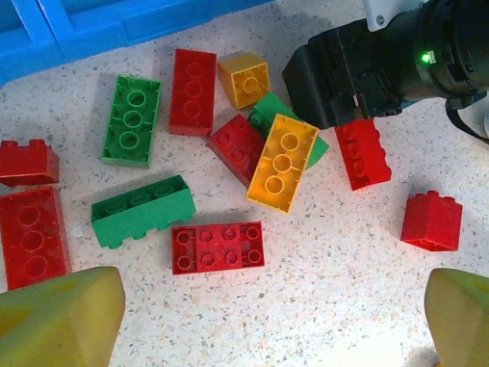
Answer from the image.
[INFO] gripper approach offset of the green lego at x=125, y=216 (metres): 0.123
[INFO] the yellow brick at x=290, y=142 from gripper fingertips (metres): 0.178
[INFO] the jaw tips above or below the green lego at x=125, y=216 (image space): below
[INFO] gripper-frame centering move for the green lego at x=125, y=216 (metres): left: 0.093; down: 0.071
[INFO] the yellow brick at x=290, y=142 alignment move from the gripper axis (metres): right: 0.012; down: 0.043
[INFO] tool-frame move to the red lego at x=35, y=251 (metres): left: 0.147; down: 0.087; forward: 0.106
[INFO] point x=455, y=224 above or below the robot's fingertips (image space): above
